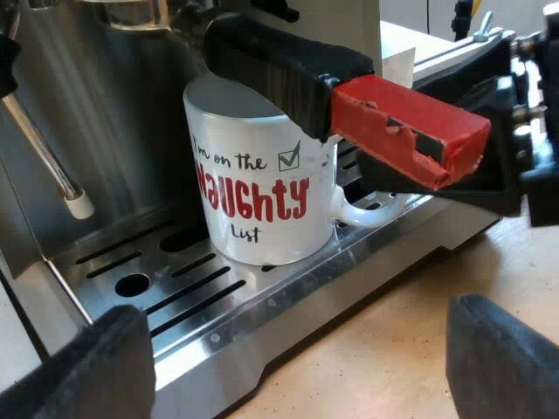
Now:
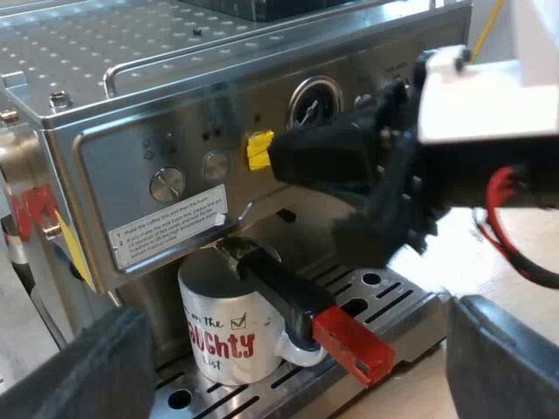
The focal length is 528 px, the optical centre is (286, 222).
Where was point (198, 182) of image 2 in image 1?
out of view
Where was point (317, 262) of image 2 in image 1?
hidden
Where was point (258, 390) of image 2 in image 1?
[243, 275]
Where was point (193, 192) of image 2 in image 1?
out of view
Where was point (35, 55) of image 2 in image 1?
out of view
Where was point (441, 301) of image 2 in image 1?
hidden
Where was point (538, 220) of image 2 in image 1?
out of view
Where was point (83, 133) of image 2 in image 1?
out of view
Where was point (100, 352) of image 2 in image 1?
on the gripper
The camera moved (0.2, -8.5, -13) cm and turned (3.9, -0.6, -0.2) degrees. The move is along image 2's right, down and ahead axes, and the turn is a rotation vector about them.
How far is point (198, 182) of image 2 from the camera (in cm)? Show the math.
Same point in image 1: out of view, so can't triangulate
Depth by eye: about 28.7 cm
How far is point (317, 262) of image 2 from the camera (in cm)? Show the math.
Same point in image 1: hidden, so can't triangulate
Depth by eye: about 56.6 cm
